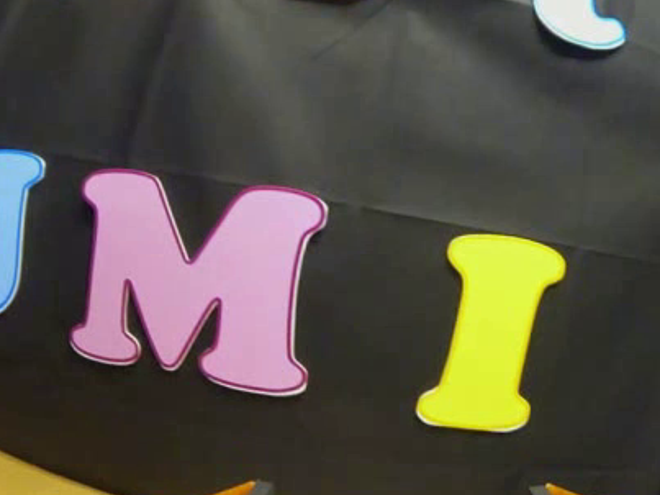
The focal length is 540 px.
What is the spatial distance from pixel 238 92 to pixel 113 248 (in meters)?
0.309

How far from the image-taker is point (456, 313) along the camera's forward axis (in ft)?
2.211

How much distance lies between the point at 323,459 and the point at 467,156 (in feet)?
1.715

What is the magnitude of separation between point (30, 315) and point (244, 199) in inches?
16.21

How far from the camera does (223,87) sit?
2.369 ft

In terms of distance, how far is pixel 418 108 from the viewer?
2.315ft

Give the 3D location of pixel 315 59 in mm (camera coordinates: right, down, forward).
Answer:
(-28, -313, 731)

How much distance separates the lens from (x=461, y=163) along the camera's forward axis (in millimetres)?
693

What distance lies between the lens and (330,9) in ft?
2.431

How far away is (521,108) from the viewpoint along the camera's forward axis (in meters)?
0.699

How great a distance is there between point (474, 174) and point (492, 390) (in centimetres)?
33.8

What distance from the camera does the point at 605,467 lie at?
637 mm

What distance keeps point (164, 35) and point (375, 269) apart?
20.88 inches

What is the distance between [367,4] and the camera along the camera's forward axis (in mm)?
739

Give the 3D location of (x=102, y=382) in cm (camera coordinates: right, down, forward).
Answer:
(-35.0, 22.7, 71.8)

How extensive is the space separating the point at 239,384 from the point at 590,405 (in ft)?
1.629

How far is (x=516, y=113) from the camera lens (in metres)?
0.698

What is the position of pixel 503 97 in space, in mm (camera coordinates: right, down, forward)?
(247, -250, 703)
